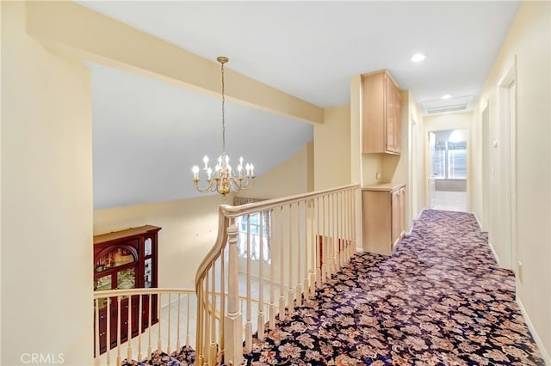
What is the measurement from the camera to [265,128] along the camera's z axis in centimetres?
514

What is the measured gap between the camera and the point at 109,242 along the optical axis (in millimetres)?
4965

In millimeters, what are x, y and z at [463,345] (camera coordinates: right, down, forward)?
(1258, 1091, 1785)

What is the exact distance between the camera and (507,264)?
3.00 m

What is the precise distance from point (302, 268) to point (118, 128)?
5.11 meters

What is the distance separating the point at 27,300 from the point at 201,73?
246 centimetres

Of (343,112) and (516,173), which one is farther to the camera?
(343,112)

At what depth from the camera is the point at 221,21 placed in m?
2.27

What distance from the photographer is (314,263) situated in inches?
106

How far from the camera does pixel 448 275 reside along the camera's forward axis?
291 centimetres

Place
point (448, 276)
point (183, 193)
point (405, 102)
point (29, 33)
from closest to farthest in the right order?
point (29, 33) < point (448, 276) < point (405, 102) < point (183, 193)

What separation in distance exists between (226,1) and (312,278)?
2462mm

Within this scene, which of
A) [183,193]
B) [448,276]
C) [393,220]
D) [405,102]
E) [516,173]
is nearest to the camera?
[516,173]

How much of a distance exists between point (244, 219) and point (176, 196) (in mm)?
2988

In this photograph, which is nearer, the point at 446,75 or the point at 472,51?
the point at 472,51

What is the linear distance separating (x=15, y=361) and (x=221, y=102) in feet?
10.5

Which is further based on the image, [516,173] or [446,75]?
[446,75]

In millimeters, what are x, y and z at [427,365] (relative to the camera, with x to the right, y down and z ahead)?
(924, 1112, 1623)

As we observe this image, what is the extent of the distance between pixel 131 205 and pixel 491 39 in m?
6.27

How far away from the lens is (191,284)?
22.6 ft

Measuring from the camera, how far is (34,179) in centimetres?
190

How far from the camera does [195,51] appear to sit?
2.78 meters

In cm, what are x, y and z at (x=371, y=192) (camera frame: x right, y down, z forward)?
(129, 12, 359)
